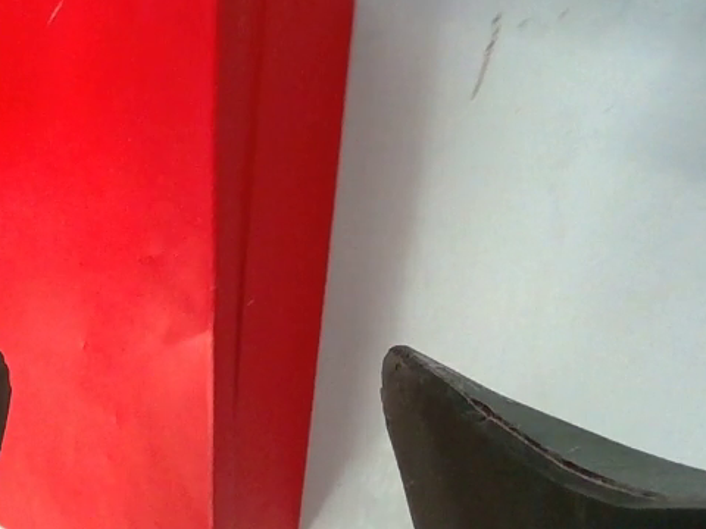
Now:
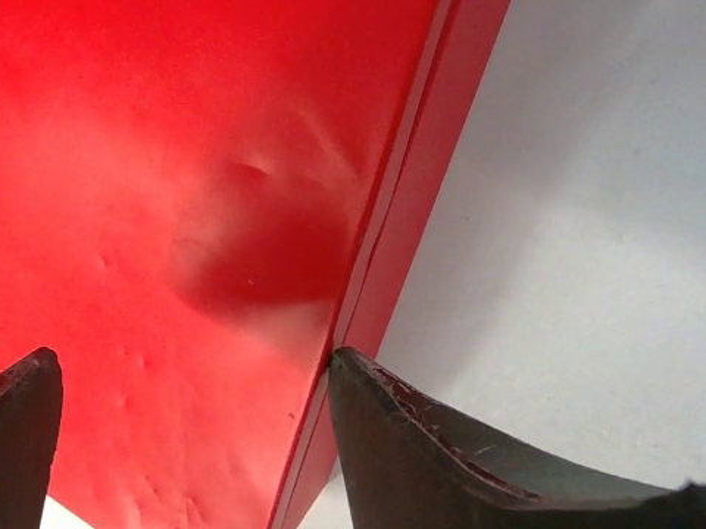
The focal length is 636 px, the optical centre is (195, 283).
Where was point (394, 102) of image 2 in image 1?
[196, 183]
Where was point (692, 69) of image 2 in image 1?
[435, 150]
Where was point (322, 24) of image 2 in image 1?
[155, 146]
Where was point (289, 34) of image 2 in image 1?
[140, 155]
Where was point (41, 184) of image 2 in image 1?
[28, 278]
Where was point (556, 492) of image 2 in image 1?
on the gripper
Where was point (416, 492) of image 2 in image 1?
on the gripper
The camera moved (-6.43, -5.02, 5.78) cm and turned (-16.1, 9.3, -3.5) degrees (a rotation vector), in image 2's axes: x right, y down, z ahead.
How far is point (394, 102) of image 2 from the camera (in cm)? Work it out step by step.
Same point in image 1: (196, 183)
Lens distortion: small
Corrected for the turn = (196, 183) rotated by (16.1, -9.3, 3.5) degrees = (99, -20)
Disparity in x = 99 - 394 = -295 px
Pixels from centre = 99 - 195 = -96 px
Depth = (focal length * move right - pixels from centre * move ahead) / disparity = (636 * (-6.43) - (-96) * 5.78) / (-295) = (-4089.48 - (-554.88)) / (-295) = -3534.6 / (-295) = 12.0 cm
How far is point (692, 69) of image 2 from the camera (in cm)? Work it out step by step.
Same point in image 1: (435, 150)
Lens distortion: too large to triangulate
Depth by eye: about 14.6 cm
